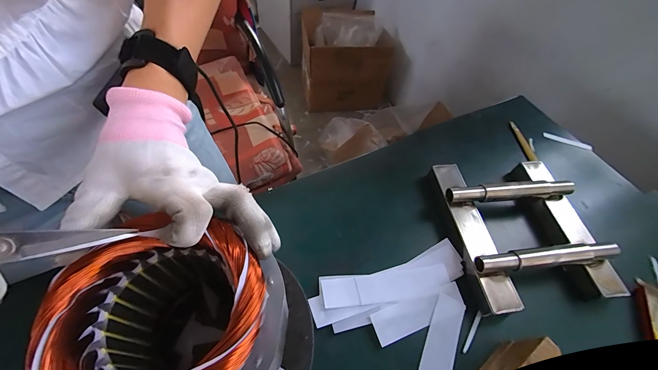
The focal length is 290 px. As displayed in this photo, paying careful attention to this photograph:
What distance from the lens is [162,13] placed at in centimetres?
23.2

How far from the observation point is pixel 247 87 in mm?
788

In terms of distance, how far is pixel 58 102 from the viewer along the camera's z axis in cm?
24.9

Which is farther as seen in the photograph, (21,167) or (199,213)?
(21,167)

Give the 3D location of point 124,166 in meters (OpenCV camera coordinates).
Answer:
(-0.140, -0.013, 0.200)

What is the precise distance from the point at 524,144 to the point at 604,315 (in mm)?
265

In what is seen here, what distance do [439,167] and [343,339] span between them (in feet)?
0.85

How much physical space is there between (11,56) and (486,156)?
561mm

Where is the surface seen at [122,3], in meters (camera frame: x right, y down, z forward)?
(-0.194, -0.171, 0.273)

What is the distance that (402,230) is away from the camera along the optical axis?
0.39m

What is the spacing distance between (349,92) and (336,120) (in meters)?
0.34

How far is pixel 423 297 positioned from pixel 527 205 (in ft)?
0.74

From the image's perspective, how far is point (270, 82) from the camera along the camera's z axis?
69.6 cm

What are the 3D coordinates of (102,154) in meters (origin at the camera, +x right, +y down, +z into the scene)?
(-0.158, -0.021, 0.203)

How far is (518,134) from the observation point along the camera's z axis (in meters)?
0.51

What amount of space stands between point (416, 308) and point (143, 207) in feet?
0.94

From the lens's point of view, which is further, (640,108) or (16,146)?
(640,108)

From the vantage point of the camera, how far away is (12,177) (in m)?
0.25

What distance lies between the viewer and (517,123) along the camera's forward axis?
0.52m

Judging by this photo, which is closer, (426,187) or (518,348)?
(518,348)

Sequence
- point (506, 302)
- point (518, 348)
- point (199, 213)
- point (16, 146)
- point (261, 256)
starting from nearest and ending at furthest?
1. point (199, 213)
2. point (261, 256)
3. point (16, 146)
4. point (518, 348)
5. point (506, 302)

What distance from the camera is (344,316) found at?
0.31m

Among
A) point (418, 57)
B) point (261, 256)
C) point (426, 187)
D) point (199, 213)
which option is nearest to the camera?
point (199, 213)
